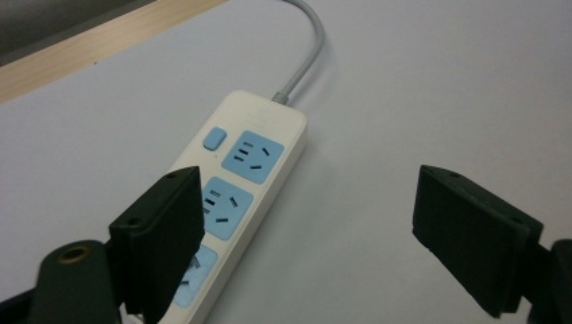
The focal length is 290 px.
What is the depth value of pixel (38, 172)?
24.5 cm.

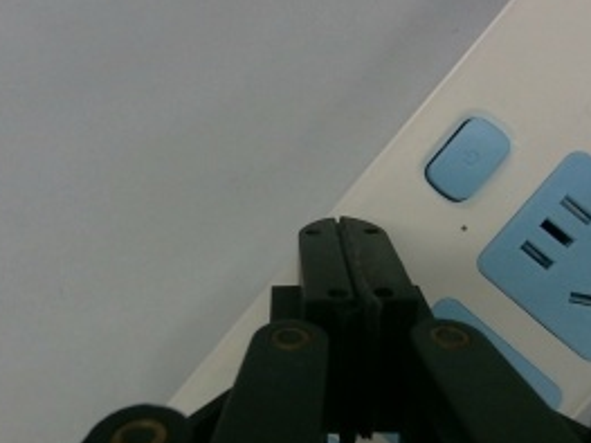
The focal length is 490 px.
What is the depth value of pixel (117, 383)?
15.0 cm.

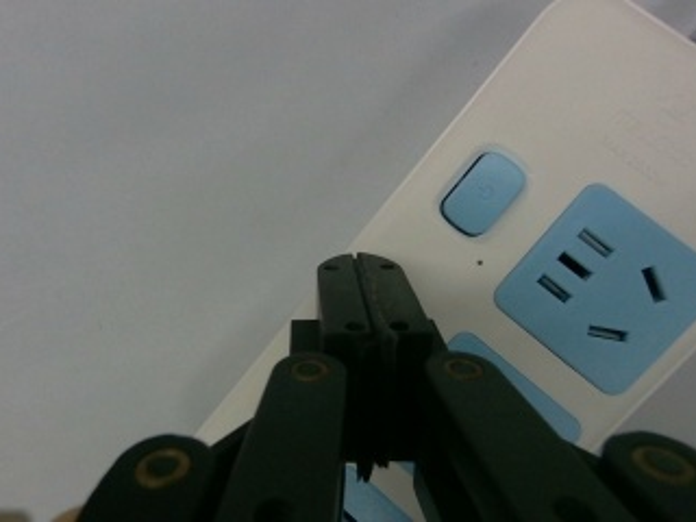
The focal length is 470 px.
What is the depth value of pixel (203, 416)?
14.7 cm.

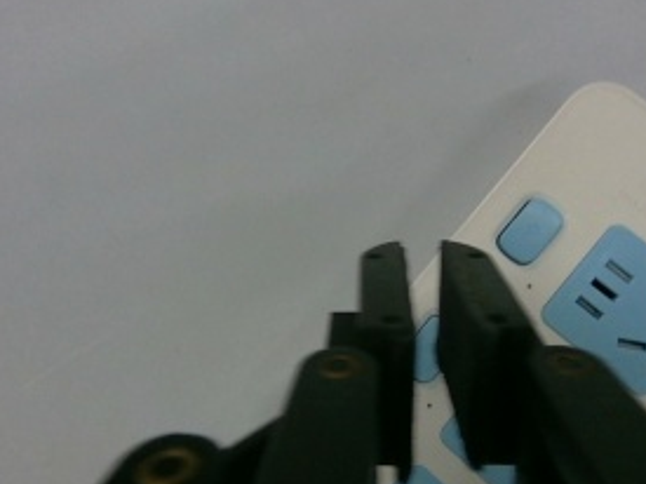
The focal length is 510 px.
What is the depth value of pixel (283, 313)?
18.0 cm.

